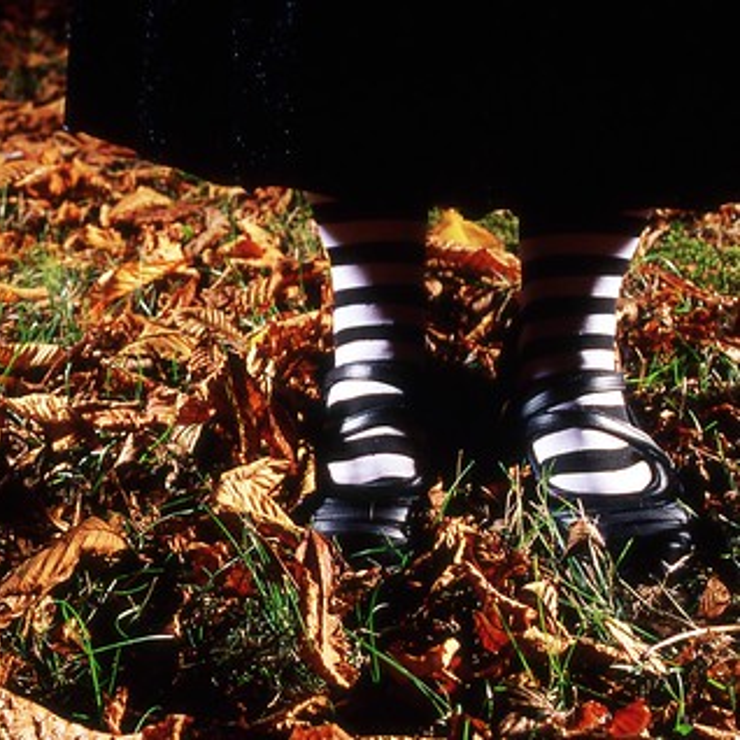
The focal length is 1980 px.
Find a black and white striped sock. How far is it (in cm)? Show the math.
Location: (373, 329)
Opposite edges: (373, 217), (375, 482)
Apparent size = sqrt((375 - 373)^2 + (482 - 217)^2) = 265 px
Physical size: about 19.7 cm
Distance from the camera = focal length * physical size / apparent size = 1980 * 19.7 / 265 = 147.2 cm
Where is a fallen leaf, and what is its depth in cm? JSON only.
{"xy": [63, 557], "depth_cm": 127.7}
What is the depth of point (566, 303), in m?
1.438
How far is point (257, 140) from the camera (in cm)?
132.5
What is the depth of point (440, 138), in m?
1.274
